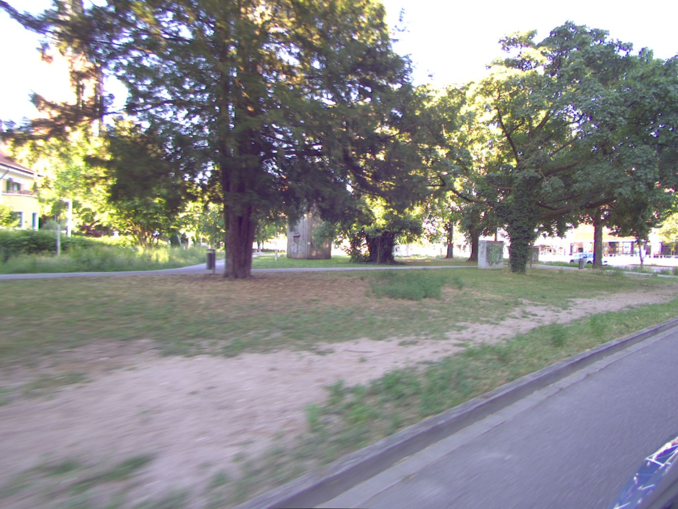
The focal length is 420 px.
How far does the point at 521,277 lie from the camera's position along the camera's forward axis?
17520 mm

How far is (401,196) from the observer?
12.2 m

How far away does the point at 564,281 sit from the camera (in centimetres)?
1734

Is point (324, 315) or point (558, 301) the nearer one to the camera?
point (324, 315)

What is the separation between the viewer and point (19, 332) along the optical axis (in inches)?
217

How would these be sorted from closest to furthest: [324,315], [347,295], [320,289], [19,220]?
[324,315] < [347,295] < [320,289] < [19,220]

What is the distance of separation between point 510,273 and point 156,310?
1560 centimetres

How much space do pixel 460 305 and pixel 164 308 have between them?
628 cm

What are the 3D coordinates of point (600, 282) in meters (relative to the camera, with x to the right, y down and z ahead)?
(10.91, 1.11, 18.08)

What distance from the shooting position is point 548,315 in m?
8.95

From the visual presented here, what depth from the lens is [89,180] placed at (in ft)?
41.5

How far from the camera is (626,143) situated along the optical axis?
1460 cm

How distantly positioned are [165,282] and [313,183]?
4.81m

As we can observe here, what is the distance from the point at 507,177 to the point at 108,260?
21.3 meters

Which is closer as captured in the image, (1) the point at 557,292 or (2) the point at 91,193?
(2) the point at 91,193

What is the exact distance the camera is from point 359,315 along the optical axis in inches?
311

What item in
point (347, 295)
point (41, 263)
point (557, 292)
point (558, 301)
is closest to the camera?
point (347, 295)

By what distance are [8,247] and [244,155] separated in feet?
59.0

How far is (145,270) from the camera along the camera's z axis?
52.3 ft

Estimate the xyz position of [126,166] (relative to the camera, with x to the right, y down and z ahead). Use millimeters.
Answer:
(-4165, -1667, 8041)

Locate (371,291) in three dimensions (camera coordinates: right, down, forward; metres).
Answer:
(0.83, 0.92, 11.01)

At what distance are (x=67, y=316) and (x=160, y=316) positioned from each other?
1360 millimetres

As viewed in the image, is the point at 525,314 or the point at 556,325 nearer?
the point at 556,325
